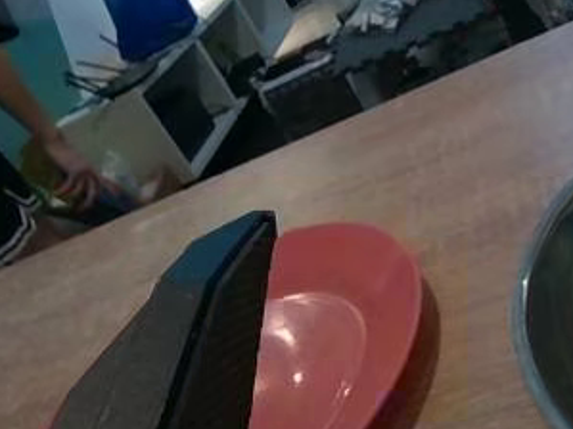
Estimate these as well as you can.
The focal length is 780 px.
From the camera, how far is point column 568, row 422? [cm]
17.4 cm
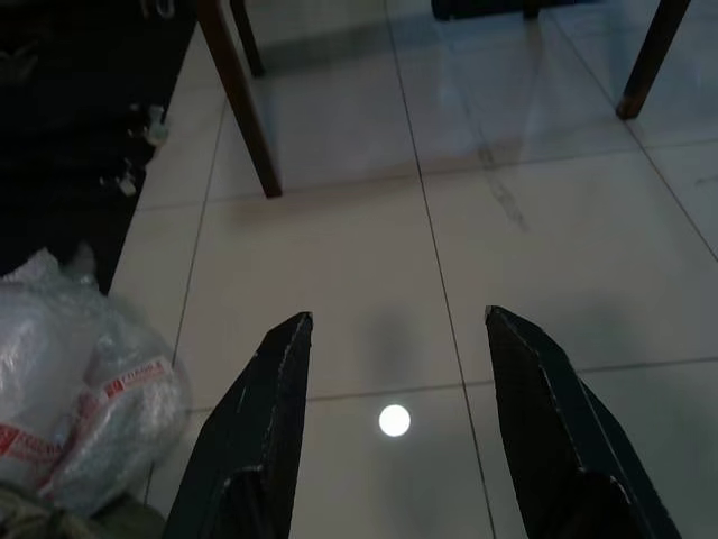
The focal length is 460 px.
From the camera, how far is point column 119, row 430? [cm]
74.2 cm
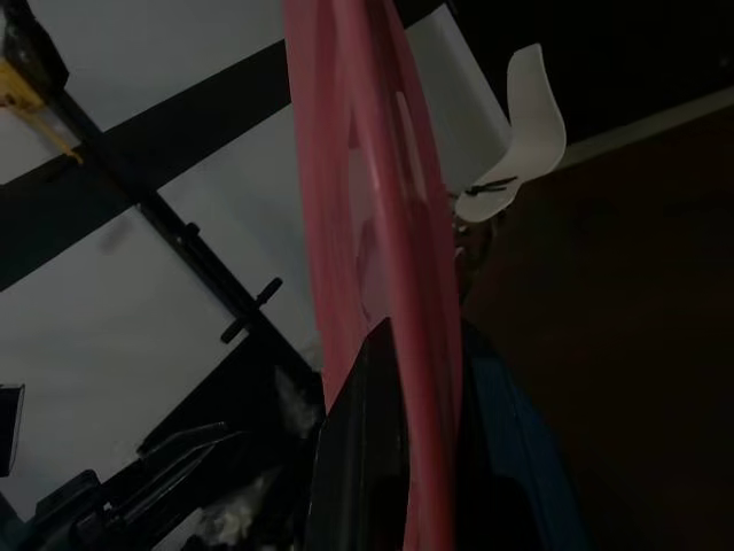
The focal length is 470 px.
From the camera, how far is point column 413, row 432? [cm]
6.8 cm
